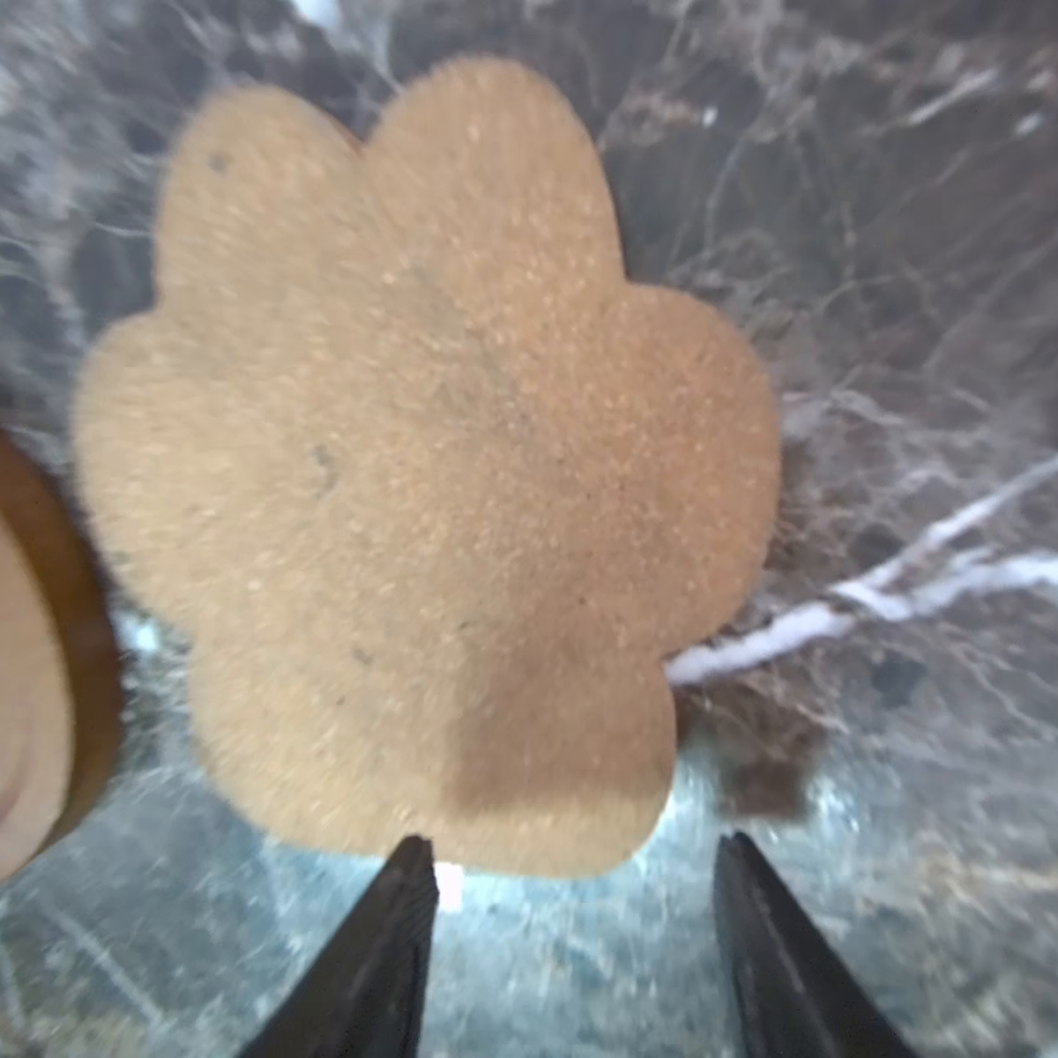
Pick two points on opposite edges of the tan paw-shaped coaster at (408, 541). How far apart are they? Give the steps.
Actual size ≈ 11.1 cm
Opposite edges: (101, 342), (740, 599)
Apparent size = √((740 - 101)² + (599 - 342)²) = 689 px
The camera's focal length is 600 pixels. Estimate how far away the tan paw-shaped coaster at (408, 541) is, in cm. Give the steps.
Depth = focal length · actual size / apparent size = 600 · 11.1 / 689 = 9.7 cm
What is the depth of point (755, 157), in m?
0.08
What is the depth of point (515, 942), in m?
0.12
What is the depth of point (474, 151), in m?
0.08
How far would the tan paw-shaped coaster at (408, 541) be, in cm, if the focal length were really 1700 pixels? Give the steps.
Depth = focal length · actual size / apparent size = 1700 · 11.1 / 689 = 27.4 cm
